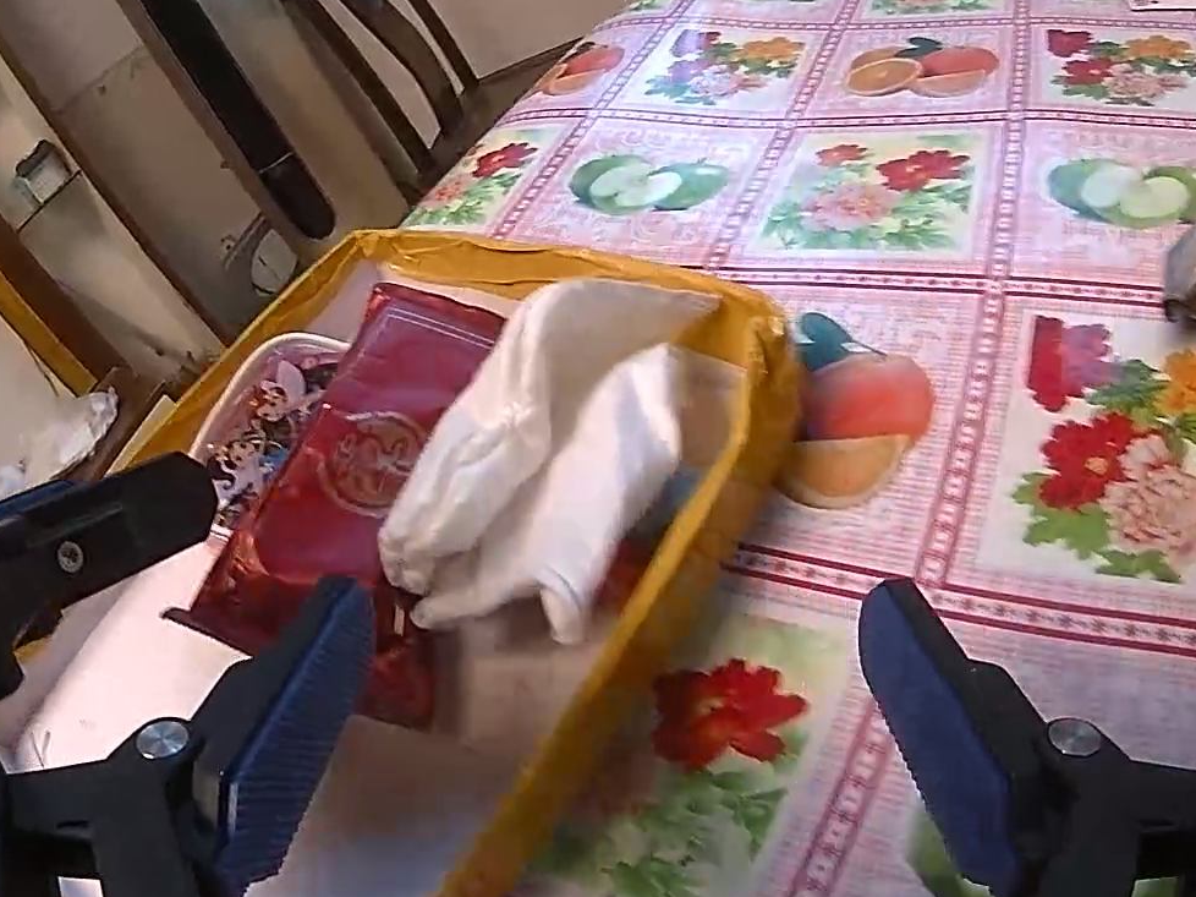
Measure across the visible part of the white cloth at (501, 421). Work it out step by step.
Real size ≈ 10.4 cm
Edge pixels: (378, 546), (640, 283)
Apparent size = √((640 - 378)² + (546 - 283)²) = 371 px
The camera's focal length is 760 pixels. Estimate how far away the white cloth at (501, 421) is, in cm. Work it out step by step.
Distance = focal length × real size / apparent size = 760 × 10.4 / 371 = 21.3 cm
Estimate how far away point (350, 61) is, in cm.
111.0
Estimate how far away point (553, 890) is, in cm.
16.6
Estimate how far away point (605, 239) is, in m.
0.363
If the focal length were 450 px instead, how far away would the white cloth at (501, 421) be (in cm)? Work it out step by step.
Distance = focal length × real size / apparent size = 450 × 10.4 / 371 = 12.6 cm
